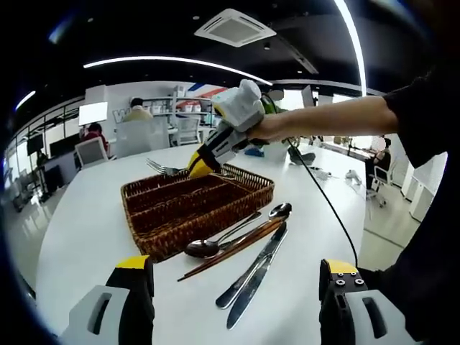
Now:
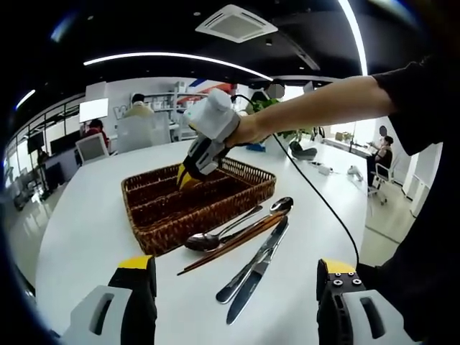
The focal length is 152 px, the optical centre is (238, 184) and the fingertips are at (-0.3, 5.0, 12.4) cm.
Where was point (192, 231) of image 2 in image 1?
[192, 237]
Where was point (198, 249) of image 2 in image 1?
[197, 255]
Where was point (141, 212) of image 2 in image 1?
[141, 218]
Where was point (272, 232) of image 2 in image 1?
[271, 238]
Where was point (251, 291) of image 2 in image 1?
[250, 296]
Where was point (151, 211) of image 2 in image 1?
[151, 218]
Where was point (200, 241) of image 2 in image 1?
[200, 247]
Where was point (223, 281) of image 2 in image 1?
[222, 287]
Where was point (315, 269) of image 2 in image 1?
[317, 269]
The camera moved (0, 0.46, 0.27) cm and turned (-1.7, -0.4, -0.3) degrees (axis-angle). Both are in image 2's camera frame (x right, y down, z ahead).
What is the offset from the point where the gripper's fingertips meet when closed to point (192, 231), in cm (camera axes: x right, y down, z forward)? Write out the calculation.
Same point in image 1: (192, 237)
Lens distortion: small
With the camera's turn undone = (192, 237) rotated by (1.7, 0.4, 0.3) degrees = (193, 232)
Shift in x = 193 - 192 = 1 px, too small to triangulate
Estimated depth ≈ 22.9 cm
Right of the camera ≈ -7.4 cm
Down from the camera ≈ 7.5 cm
Offset = (right, down, depth) - fingertips = (-7.4, 7.5, 22.9) - (-0.3, 5.0, 12.4) = (-7.1, 2.5, 10.5) cm
Between the fingers? no
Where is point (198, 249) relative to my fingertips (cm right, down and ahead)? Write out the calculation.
Same point in image 1: (197, 255)
Lens distortion: small
With the camera's turn undone = (197, 255) rotated by (1.7, 0.4, 0.3) degrees = (198, 249)
Shift in x = 198 - 198 = 0 px, too small to triangulate
Estimated depth ≈ 20.3 cm
Right of the camera ≈ -5.9 cm
Down from the camera ≈ 9.4 cm
Offset = (right, down, depth) - fingertips = (-5.9, 9.4, 20.3) - (-0.3, 5.0, 12.4) = (-5.6, 4.4, 7.9) cm
Between the fingers? no
